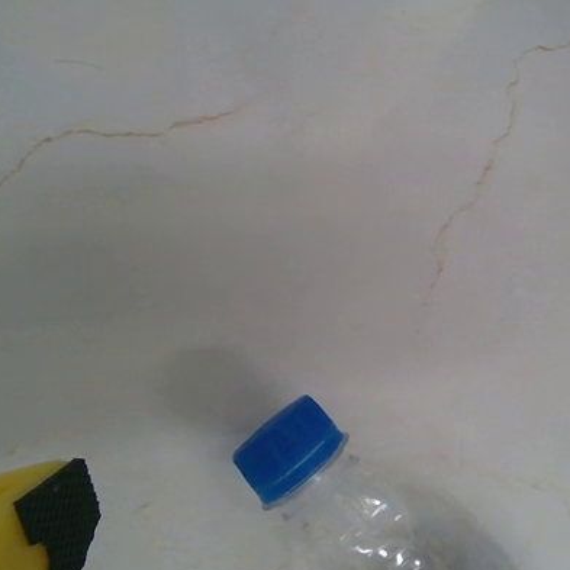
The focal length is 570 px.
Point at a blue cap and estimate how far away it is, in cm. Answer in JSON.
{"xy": [300, 437], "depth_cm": 15.9}
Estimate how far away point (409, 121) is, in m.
0.265
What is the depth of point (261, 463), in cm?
15.7
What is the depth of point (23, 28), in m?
0.207
